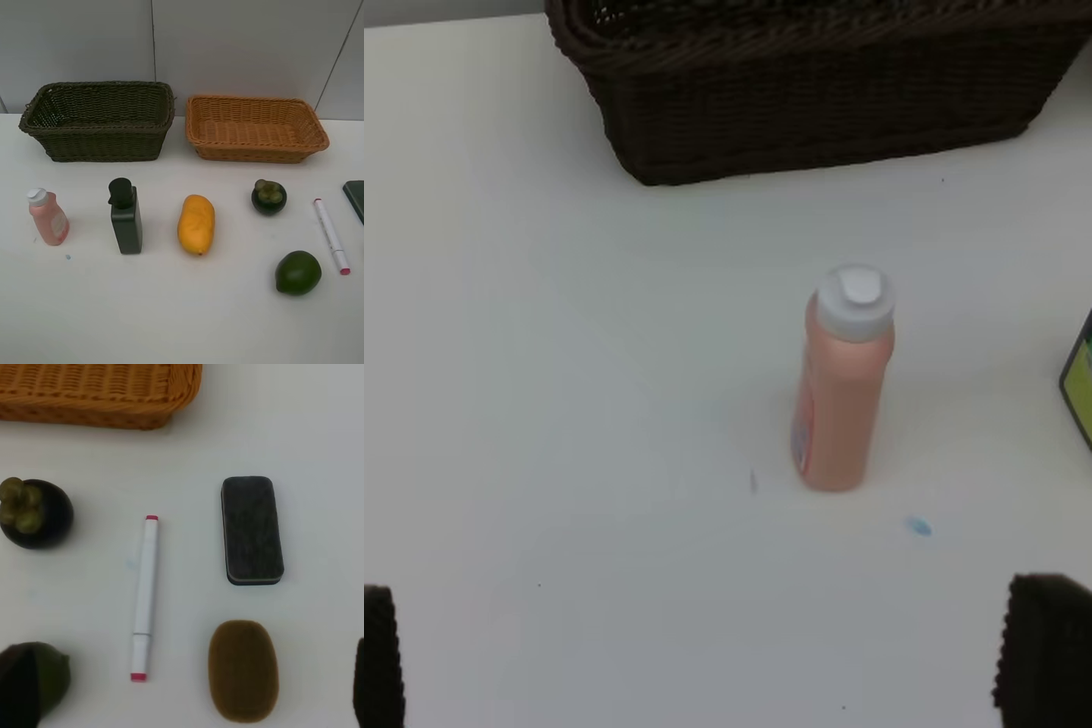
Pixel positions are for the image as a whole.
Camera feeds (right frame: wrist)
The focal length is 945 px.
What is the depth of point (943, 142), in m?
0.569
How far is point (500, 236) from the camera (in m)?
0.543
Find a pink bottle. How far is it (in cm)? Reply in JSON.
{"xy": [845, 383], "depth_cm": 35.8}
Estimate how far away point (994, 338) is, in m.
0.479
